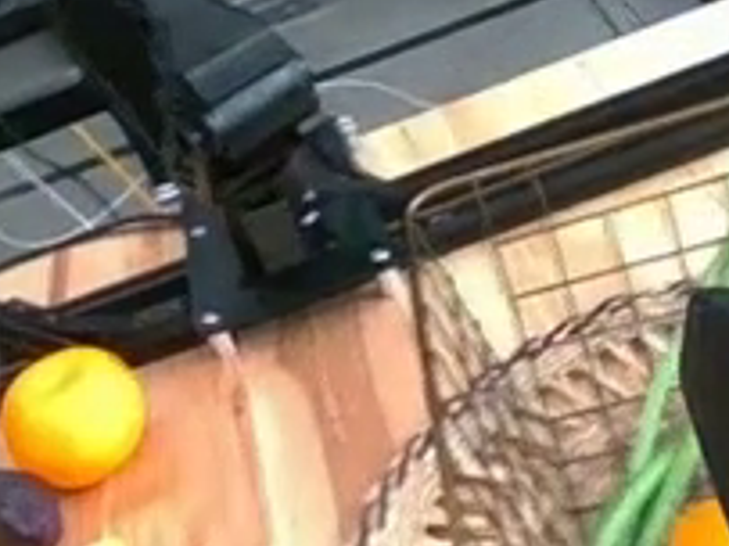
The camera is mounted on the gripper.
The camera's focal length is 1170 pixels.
The estimated depth of the spot at (536, 30) from the camera is 284.0 centimeters.
The estimated depth of the spot at (138, 519) from the camera is 59.5 centimeters.
The spot at (626, 91) lies at a distance from the spot at (400, 501) of about 34.5 centimeters.
The spot at (626, 91) has a depth from the camera of 76.2 centimeters.
From the lens, the spot at (400, 501) is about 54.4 centimeters away.
The additional distance from the camera to the spot at (177, 242), beyond the spot at (673, 328), is 21.9 centimeters.
